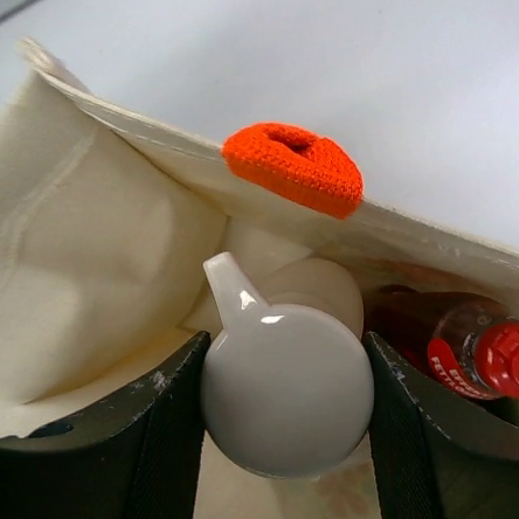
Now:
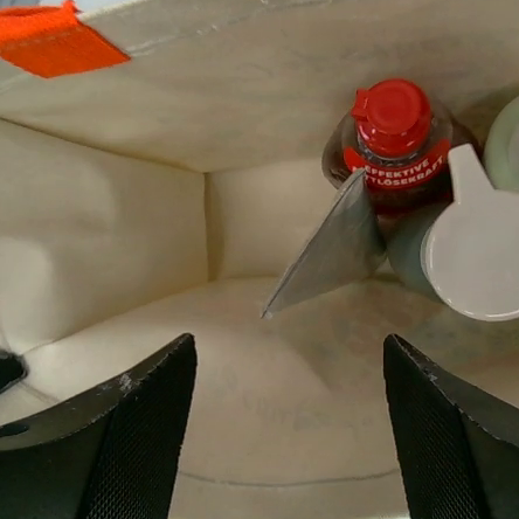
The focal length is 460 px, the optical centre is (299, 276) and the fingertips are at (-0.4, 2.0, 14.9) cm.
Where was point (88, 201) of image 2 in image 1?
[140, 244]
